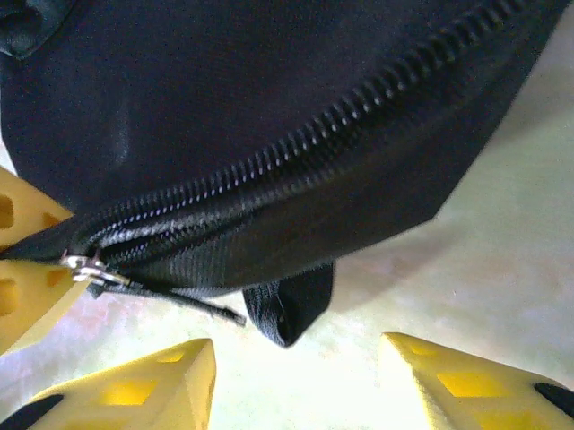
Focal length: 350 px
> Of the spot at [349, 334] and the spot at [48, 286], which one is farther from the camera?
spot at [349, 334]
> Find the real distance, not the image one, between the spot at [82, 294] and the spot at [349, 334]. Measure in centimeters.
19.4
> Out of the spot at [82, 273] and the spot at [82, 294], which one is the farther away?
spot at [82, 294]
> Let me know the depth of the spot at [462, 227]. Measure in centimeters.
13.2
